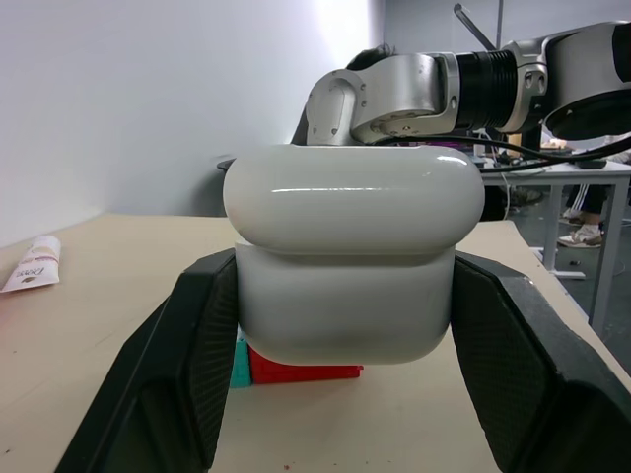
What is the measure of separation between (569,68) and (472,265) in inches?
10.13

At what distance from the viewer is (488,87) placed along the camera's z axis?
0.910ft

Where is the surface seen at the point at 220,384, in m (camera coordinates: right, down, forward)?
(-0.018, 0.029, 0.075)

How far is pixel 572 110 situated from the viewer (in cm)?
26.4

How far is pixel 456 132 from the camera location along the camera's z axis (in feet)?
1.016

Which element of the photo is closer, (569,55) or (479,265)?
(479,265)

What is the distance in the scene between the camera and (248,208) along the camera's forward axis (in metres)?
0.078

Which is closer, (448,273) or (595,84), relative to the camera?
(448,273)

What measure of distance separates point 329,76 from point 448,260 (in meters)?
0.268

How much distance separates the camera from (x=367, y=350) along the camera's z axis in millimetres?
88

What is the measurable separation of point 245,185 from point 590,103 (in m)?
0.278

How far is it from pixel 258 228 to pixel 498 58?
0.912 feet

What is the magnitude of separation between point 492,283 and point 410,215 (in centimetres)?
2.0

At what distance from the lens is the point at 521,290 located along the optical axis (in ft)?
0.231

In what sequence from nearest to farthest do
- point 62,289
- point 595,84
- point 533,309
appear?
point 533,309 < point 595,84 < point 62,289

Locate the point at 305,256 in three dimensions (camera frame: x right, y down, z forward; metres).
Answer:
(-0.002, 0.004, 0.082)

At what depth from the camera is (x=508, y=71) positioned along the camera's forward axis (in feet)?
0.898

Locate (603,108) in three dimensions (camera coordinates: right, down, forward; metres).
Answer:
(0.194, -0.087, 0.255)

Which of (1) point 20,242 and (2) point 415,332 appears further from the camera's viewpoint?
(1) point 20,242

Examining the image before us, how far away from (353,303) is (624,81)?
0.271m

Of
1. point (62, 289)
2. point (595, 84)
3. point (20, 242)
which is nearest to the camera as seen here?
point (595, 84)

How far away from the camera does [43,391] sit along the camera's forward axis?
0.292 meters

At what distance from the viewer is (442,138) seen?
12.19 inches
